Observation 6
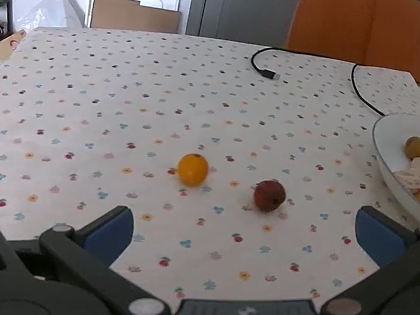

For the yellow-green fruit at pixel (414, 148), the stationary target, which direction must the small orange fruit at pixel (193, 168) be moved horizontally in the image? right
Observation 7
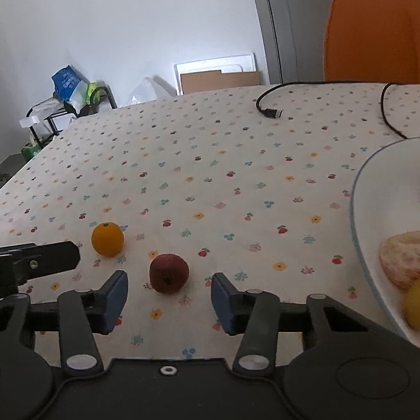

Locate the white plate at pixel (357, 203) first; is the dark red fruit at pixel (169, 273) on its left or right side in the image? left
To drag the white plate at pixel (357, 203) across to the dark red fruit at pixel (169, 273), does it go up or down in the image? down
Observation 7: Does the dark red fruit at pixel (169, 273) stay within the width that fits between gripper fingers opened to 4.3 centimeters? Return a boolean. true
